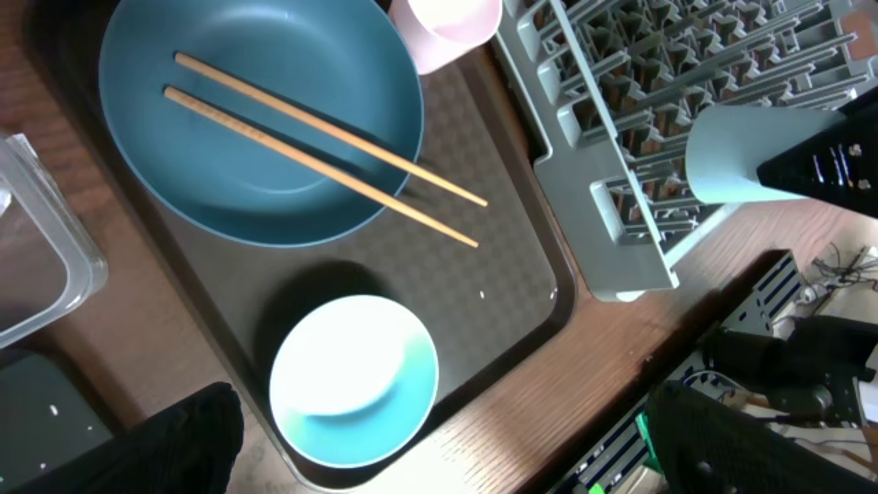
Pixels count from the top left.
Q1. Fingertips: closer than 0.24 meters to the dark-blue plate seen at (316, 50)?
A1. No

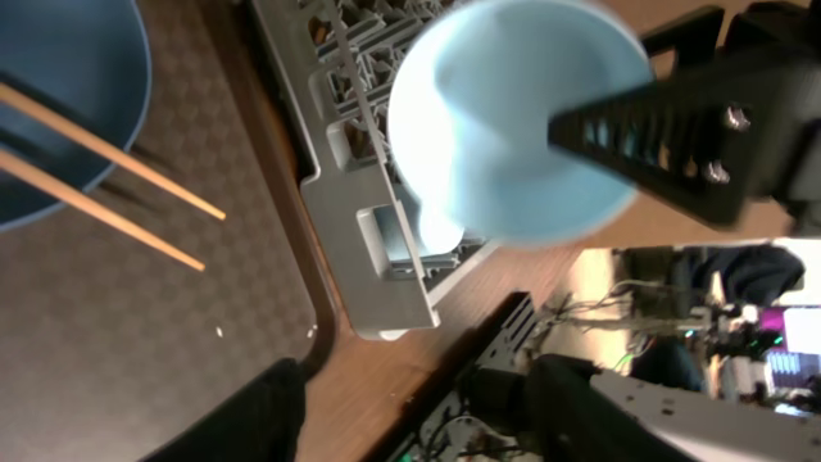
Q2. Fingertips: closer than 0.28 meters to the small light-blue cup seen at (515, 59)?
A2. Yes

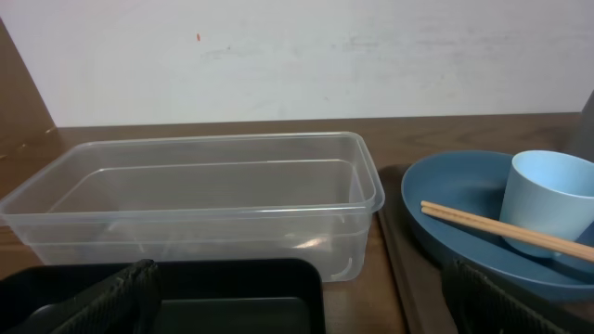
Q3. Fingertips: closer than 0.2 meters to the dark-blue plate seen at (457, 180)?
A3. No

